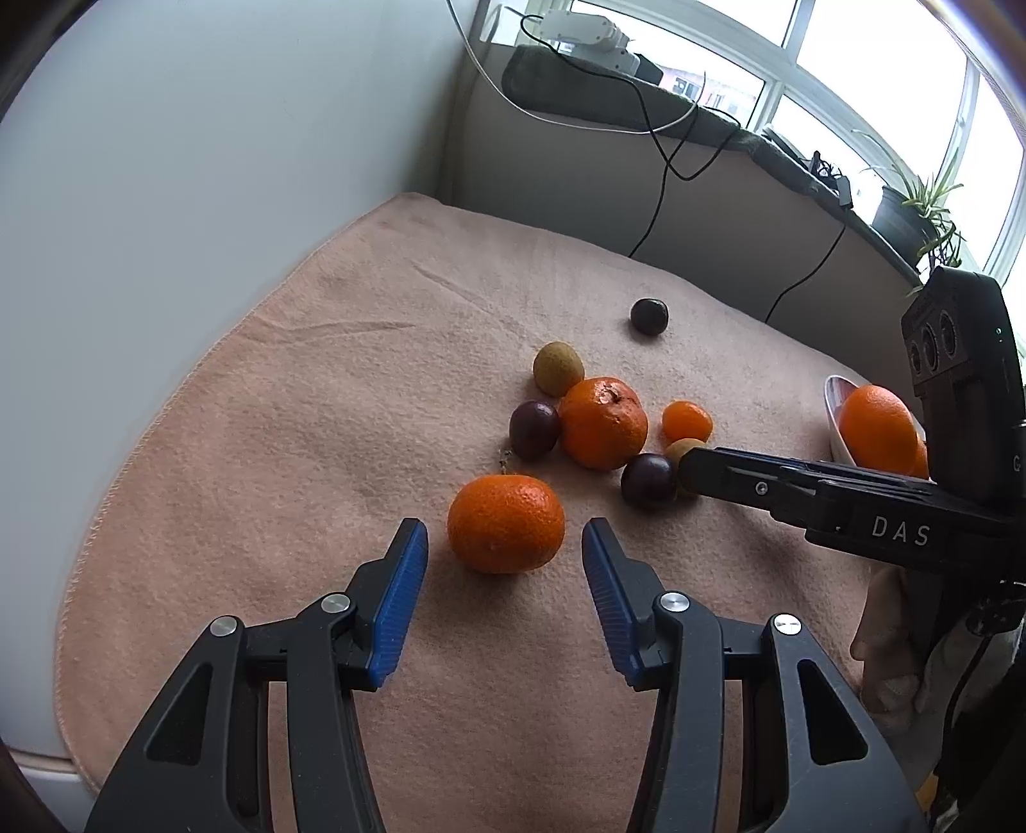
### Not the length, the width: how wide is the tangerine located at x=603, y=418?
Roughly 37 mm

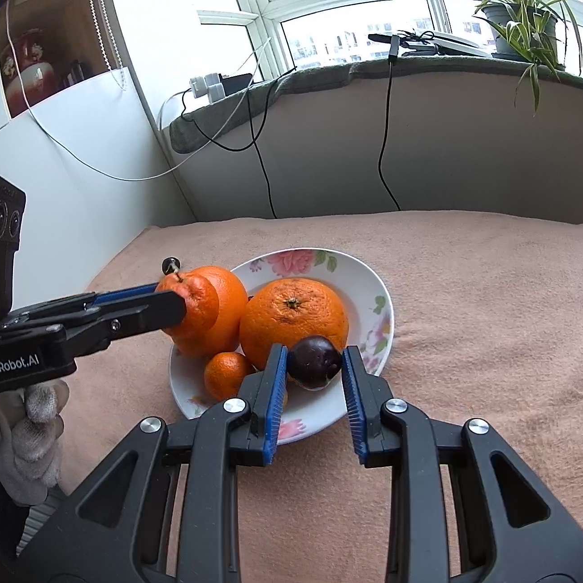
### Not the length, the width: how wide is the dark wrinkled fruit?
Roughly 23 mm

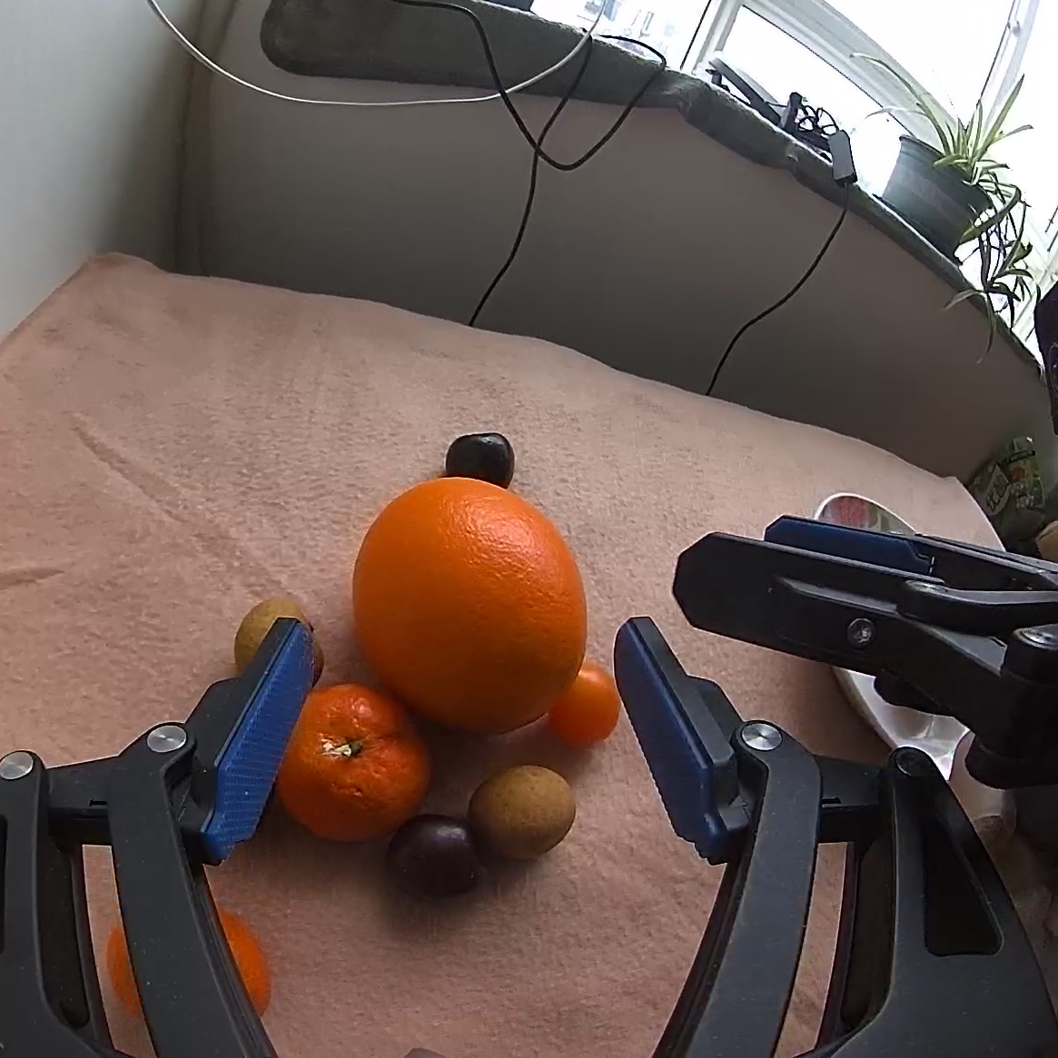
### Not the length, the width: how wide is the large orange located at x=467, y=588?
Roughly 67 mm

